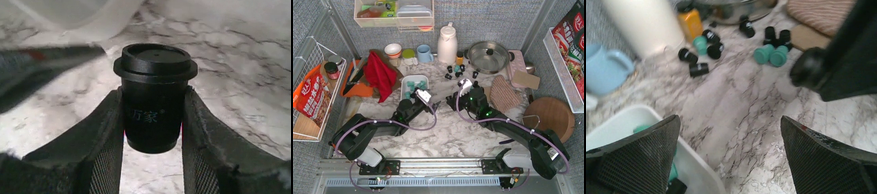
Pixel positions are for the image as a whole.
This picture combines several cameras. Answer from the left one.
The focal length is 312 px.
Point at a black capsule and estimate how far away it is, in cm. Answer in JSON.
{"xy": [153, 91], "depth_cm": 12.3}
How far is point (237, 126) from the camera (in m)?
0.273
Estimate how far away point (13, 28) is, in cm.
37.6
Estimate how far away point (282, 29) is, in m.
0.290
